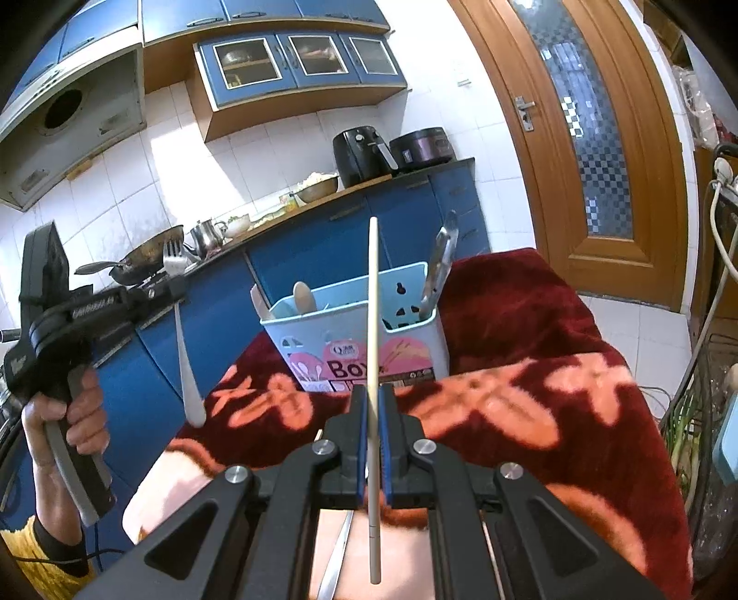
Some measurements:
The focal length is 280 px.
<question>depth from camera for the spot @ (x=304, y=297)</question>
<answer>about 10.8 in</answer>
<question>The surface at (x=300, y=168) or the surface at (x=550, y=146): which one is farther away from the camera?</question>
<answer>the surface at (x=300, y=168)</answer>
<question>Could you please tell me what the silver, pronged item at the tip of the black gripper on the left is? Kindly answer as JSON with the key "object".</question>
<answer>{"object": "fork"}</answer>
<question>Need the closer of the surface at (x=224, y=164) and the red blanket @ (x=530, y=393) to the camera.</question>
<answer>the red blanket @ (x=530, y=393)</answer>
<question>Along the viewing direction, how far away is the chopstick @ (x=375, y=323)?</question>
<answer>about 5.3 in</answer>
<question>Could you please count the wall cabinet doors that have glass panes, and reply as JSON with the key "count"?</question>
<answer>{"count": 3}</answer>
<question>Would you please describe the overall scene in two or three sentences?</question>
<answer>This is a kitchen with blue cabinets, white tiled walls and a wooden door. A light blue box holding utensils sits on a dark red cover with an orange pattern, and cookware and appliances stand on the counter behind it. A hand on the left holds a black gripper, and another gripper reaches in from the bottom of the view.</answer>
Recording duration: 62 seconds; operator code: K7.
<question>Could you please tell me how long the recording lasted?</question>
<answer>The recording lasted 62 seconds.</answer>
